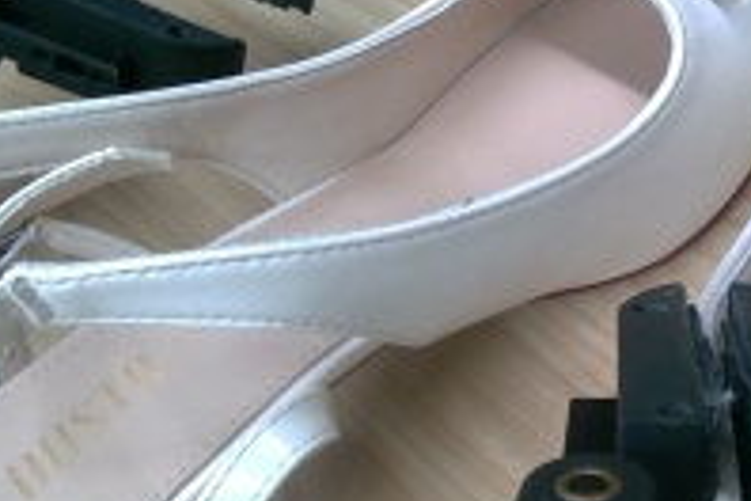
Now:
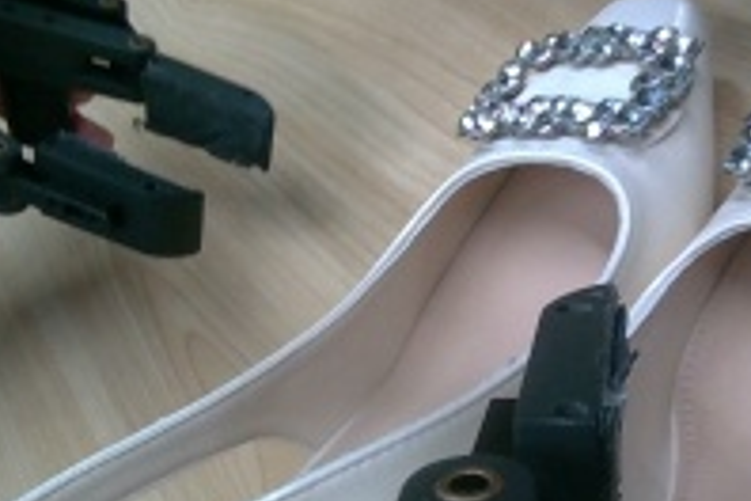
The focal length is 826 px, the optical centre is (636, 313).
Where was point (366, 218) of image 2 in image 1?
hidden
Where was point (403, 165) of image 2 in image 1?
hidden
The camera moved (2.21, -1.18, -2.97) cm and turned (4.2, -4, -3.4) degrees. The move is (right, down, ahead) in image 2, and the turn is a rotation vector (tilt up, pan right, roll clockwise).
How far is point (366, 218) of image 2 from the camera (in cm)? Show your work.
Match in image 1: hidden, so can't triangulate
Depth by eye ≈ 27.0 cm
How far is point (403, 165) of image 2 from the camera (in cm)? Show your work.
Match in image 1: hidden, so can't triangulate
Depth by eye ≈ 27.4 cm
